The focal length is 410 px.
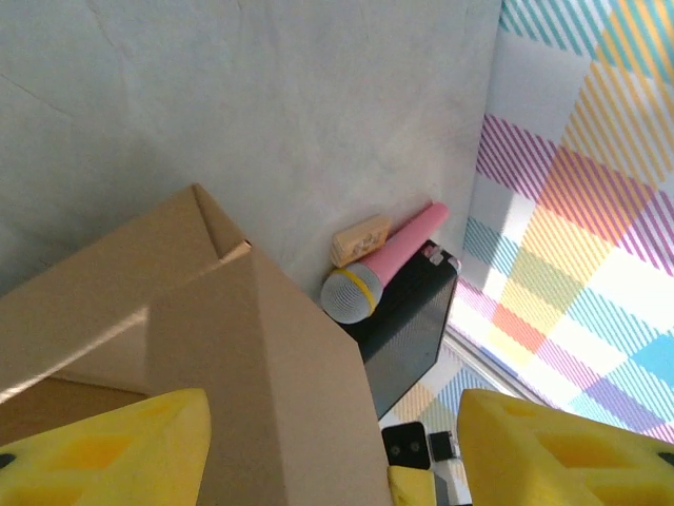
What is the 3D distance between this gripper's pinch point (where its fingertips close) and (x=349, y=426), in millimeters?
119

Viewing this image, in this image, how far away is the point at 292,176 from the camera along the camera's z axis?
27.5 cm

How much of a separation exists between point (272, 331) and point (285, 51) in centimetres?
15.1

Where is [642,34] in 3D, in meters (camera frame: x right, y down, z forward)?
(0.210, -0.148, 0.276)

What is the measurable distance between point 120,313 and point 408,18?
0.241 metres

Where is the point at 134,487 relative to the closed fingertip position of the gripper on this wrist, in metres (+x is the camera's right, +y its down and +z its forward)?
(-0.030, -0.001, -0.032)

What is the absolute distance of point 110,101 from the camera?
171 mm

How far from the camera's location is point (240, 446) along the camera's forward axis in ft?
0.390

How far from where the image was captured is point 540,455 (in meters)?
0.062

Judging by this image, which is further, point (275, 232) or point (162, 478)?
point (275, 232)

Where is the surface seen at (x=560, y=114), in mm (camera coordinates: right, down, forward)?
(202, -123, 360)

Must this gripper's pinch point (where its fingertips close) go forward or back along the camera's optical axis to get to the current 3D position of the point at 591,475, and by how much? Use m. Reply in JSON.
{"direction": "back", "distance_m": 0.035}

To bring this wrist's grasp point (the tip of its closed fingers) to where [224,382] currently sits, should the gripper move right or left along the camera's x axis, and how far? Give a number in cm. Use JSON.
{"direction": "left", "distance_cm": 3.3}

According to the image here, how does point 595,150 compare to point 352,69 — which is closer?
point 352,69

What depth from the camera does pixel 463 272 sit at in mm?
694

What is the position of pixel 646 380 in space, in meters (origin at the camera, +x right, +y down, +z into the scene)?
(0.403, 0.160, 0.523)

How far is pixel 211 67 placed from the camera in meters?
0.192

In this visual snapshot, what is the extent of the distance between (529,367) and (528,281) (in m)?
0.265

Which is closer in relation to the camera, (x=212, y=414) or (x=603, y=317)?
(x=212, y=414)

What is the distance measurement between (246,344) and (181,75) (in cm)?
12.8

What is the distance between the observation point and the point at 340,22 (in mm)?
228

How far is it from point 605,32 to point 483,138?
16.2cm

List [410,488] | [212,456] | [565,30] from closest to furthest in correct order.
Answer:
[212,456]
[410,488]
[565,30]

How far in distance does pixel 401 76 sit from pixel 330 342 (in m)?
0.194

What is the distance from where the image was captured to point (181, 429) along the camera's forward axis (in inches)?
3.06

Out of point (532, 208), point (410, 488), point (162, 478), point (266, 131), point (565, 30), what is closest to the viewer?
point (162, 478)

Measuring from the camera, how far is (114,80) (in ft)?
0.549
